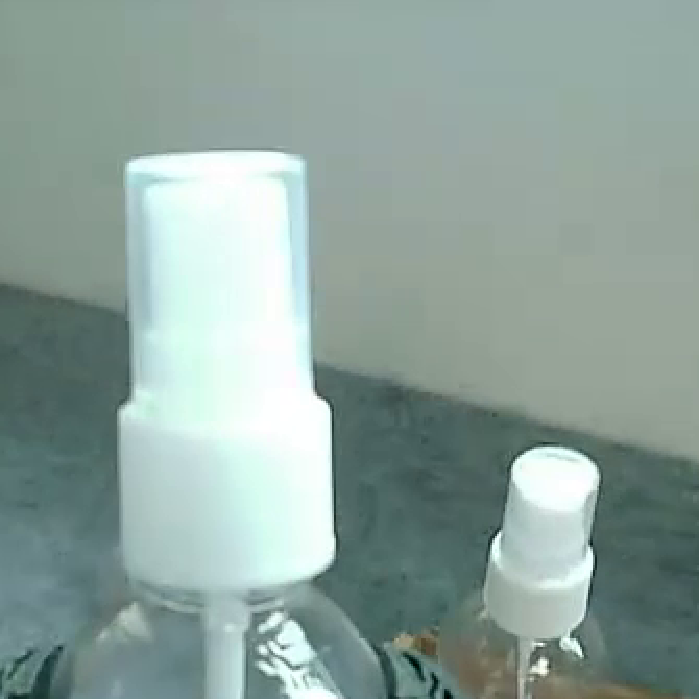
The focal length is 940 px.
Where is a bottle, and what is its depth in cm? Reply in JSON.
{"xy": [524, 645], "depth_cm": 21.6}
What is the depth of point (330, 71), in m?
0.393
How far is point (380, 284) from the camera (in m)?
0.442
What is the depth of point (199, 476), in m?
0.093
